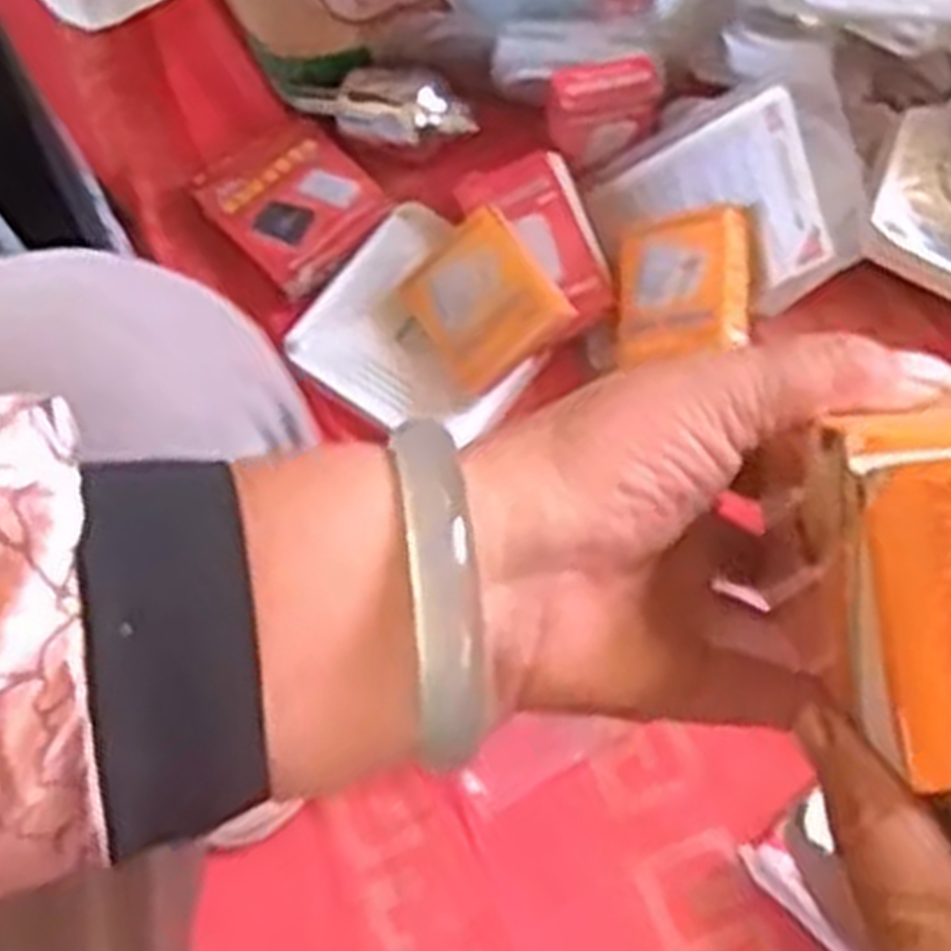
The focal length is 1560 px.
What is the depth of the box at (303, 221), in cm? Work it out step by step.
Edge pixels: (229, 156), (338, 267)
Real size ≈ 9.3 cm
Size in pixels = √((338 - 229)² + (267 - 156)²) = 156 px
Depth = focal length · real size / size in pixels = 1560 · 9.3 / 156 = 93.0 cm
